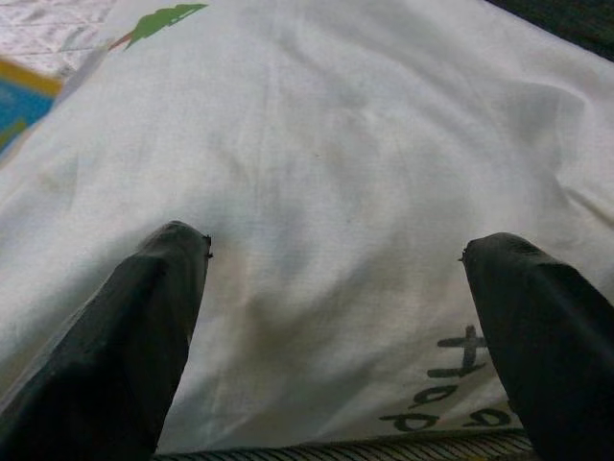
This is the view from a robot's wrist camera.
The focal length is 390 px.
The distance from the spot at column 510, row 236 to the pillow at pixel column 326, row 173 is 6 cm.
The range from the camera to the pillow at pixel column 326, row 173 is 13 cm.
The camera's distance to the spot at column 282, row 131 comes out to 14 cm.
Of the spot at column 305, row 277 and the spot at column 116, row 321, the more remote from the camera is the spot at column 305, row 277.
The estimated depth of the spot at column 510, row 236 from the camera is 10 cm.
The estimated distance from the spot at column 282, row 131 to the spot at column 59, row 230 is 8 cm.
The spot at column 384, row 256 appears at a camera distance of 12 cm.
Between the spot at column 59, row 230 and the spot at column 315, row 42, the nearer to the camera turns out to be the spot at column 59, row 230.
